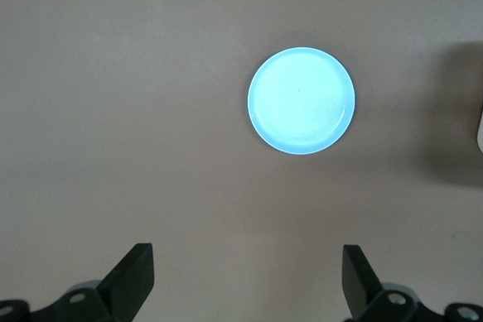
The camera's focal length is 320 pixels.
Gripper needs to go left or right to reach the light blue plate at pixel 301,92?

right

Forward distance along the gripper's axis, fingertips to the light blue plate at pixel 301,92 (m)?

around 0.418 metres

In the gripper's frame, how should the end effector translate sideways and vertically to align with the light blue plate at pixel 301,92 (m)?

0.069 metres to the right, 0.114 metres up

